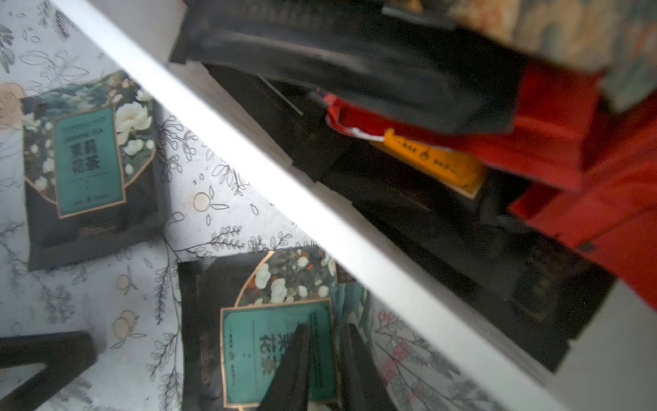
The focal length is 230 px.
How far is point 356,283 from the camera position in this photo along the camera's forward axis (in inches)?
3.96

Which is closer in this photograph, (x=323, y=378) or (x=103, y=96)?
(x=323, y=378)

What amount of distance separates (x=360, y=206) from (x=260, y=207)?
54mm

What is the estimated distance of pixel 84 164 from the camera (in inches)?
4.63

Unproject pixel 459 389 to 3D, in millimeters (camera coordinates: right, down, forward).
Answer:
(55, 70, 94)

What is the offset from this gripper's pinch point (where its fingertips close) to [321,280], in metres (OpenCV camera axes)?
(-0.002, -0.020, 0.007)

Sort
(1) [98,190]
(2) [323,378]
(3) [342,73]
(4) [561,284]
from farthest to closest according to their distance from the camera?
(1) [98,190] > (2) [323,378] > (4) [561,284] > (3) [342,73]

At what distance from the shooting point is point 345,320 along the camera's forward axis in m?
0.099

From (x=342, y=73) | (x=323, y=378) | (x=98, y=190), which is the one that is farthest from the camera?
(x=98, y=190)

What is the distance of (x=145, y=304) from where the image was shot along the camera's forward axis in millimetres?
112

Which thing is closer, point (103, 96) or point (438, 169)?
point (438, 169)

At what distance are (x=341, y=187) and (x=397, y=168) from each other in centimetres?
2.0

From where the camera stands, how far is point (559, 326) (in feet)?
0.235

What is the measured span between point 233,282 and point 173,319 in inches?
1.36

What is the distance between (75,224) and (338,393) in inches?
5.84

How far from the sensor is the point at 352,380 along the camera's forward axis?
0.076 m

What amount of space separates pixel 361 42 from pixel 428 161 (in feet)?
0.137

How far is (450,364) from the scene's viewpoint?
94mm

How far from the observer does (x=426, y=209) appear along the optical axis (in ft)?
0.242

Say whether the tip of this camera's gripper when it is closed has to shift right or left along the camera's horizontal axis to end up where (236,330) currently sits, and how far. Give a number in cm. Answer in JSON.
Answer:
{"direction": "left", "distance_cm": 4.0}

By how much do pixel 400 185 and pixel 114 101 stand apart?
0.490ft

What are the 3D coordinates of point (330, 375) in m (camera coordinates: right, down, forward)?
(0.002, 0.065, 0.095)

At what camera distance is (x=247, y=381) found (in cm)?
9.8

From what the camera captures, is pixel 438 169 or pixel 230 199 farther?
pixel 230 199

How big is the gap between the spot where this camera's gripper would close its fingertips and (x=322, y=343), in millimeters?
4

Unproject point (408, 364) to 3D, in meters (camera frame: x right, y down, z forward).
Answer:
(0.034, 0.061, 0.095)

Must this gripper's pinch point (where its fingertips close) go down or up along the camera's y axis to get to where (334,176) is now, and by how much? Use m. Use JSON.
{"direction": "up", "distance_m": 0.060}
